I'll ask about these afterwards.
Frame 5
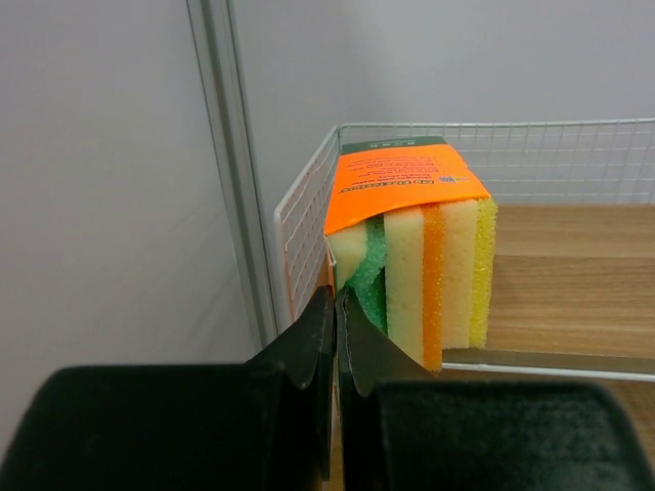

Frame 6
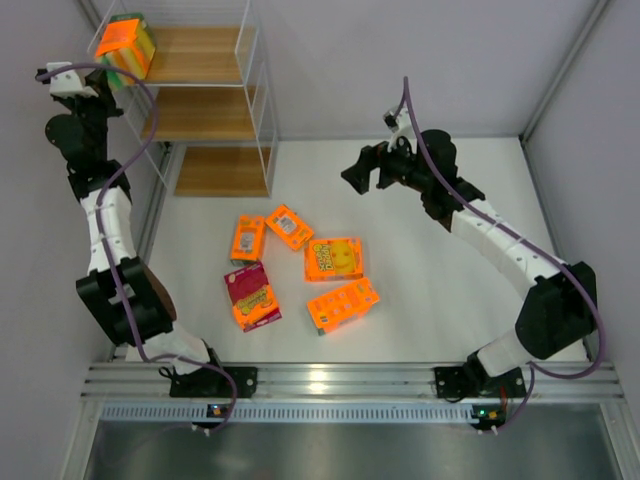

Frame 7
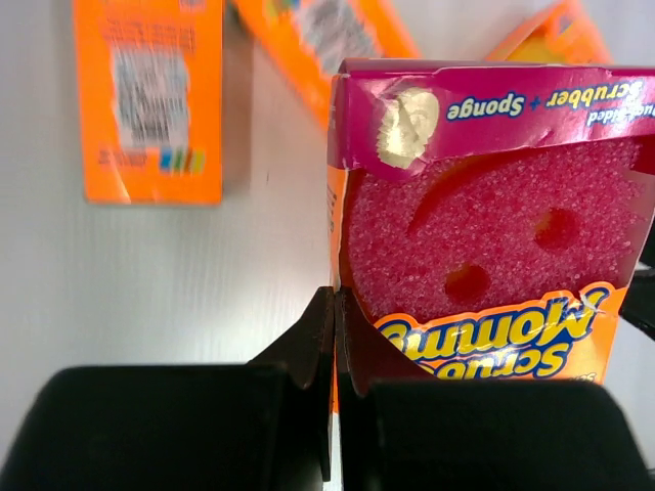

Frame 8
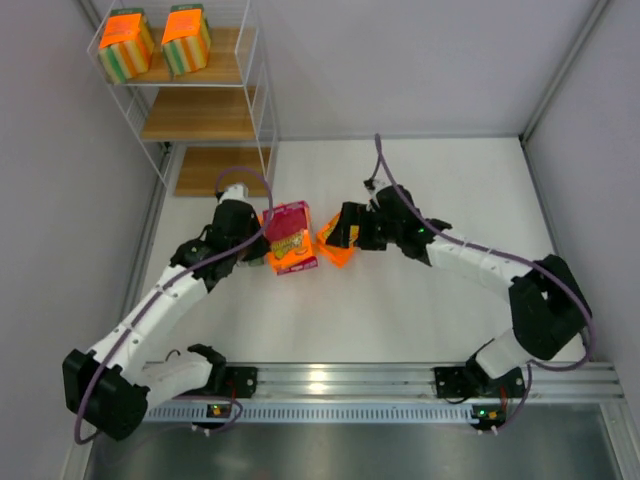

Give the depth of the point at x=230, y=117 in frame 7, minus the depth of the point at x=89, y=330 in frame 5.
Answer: 5.3cm
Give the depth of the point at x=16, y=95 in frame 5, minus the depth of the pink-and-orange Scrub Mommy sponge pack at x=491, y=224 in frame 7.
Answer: 4.2cm
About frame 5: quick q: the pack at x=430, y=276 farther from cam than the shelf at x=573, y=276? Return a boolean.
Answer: false
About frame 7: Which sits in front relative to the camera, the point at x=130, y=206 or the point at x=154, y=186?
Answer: the point at x=154, y=186
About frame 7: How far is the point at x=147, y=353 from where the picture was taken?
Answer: approx. 27.0cm
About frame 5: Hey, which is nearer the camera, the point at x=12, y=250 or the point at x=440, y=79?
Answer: the point at x=12, y=250
